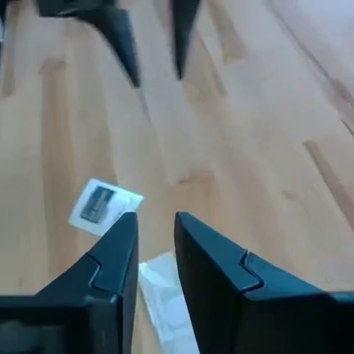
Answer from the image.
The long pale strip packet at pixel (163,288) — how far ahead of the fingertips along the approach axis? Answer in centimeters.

about 10.8 centimeters

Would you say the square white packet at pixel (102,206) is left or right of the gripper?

left

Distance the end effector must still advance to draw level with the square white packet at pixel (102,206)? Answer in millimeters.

about 175 millimeters

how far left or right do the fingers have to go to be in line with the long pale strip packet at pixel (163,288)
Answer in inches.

0.5 inches right

